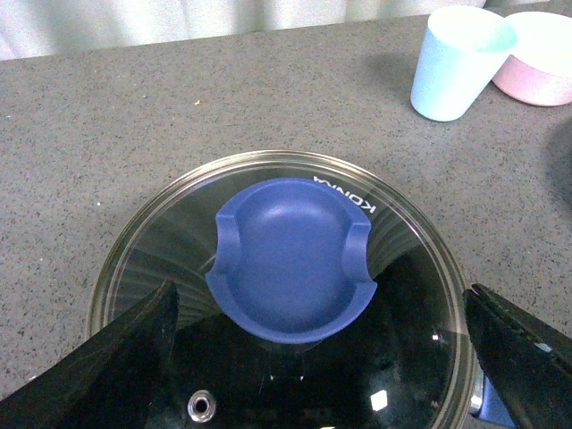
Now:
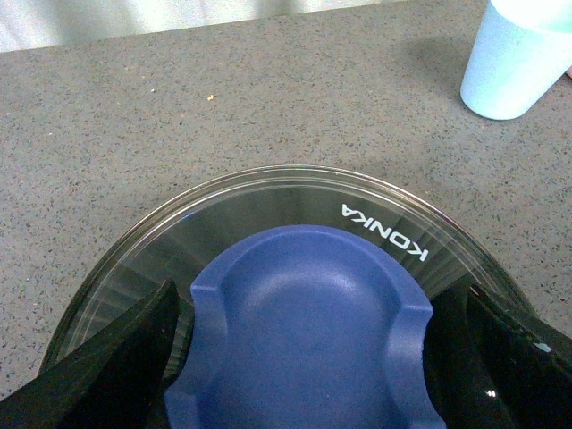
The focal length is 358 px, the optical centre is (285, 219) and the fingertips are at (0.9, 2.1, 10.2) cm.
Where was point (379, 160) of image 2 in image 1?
[344, 155]
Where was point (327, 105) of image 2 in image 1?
[299, 109]
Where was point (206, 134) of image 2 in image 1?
[195, 134]
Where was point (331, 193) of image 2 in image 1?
[303, 171]
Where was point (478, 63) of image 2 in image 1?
[422, 75]
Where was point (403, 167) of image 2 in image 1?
[364, 160]
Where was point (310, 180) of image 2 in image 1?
[287, 162]
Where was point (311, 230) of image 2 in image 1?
[290, 182]
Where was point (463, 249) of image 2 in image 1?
[408, 214]
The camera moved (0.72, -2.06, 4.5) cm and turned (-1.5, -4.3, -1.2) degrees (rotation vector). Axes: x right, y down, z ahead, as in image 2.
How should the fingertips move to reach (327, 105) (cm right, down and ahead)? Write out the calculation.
In image 1: (299, 109)
Lens distortion: small
Corrected for the turn = (299, 109) rotated by (1.5, 4.3, 1.2) degrees = (329, 99)
Parallax in y = 99 − 105 = -6 px, too small to triangulate
Depth by eye ≈ 30.8 cm
Right of the camera = (x − centre x) × depth / focal length = (327 − 285) × 30.8 / 358 = 3.6 cm
Down from the camera = (y − centre y) × depth / focal length = (105 − 219) × 30.8 / 358 = -9.8 cm
From the fingertips = (right, down, depth) − fingertips = (3.6, -9.8, 30.8) − (0.9, 2.1, 10.2) = (2.7, -11.9, 20.6) cm
Between the fingers? no
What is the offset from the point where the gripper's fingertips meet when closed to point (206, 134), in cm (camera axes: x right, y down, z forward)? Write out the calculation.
In image 1: (195, 134)
Lens distortion: small
Corrected for the turn = (195, 134) rotated by (1.5, 4.3, 1.2) degrees = (224, 124)
Parallax in x = 224 − 206 = 18 px
Pixels from centre = 224 − 285 = -61 px
Depth = (focal length × move right − pixels from centre × move ahead) / parallax = (358 × 0.72 − (-61) × 4.5) / 18 = (257.76 − (-274.5)) / 18 = 532.26 / 18 = 29.6 cm
Right of the camera = (x − centre x) × depth / focal length = (206 − 285) × 29.6 / 358 = -6.5 cm
Down from the camera = (y − centre y) × depth / focal length = (134 − 219) × 29.6 / 358 = -7.0 cm
From the fingertips = (right, down, depth) − fingertips = (-6.5, -7.0, 29.6) − (0.9, 2.1, 10.2) = (-7.4, -9.1, 19.4) cm
Between the fingers? no
